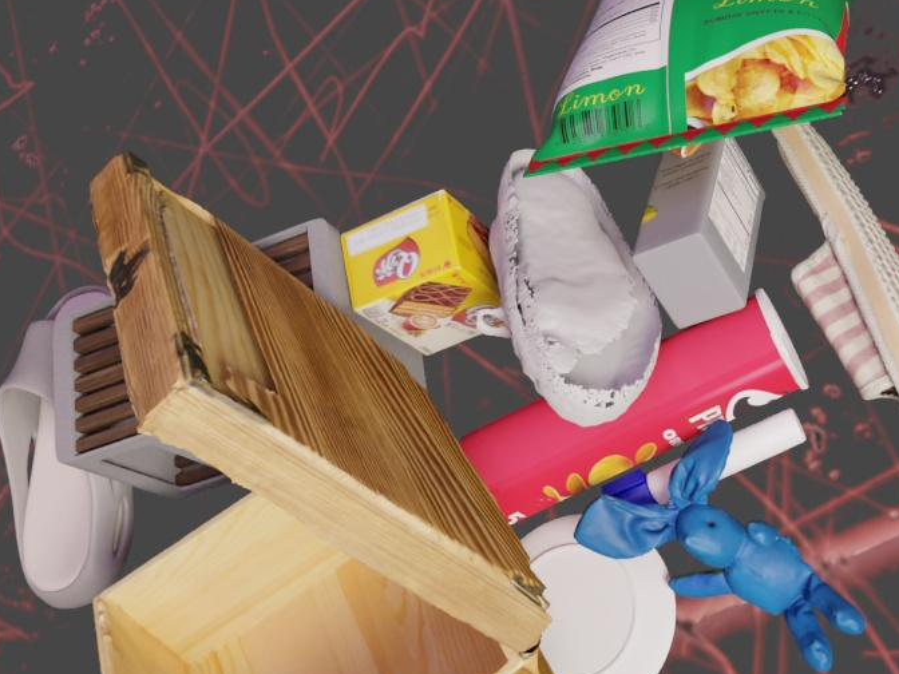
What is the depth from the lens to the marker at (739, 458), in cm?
78.8
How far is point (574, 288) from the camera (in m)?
0.758
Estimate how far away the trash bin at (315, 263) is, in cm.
88.2
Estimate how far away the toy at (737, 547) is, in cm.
73.9
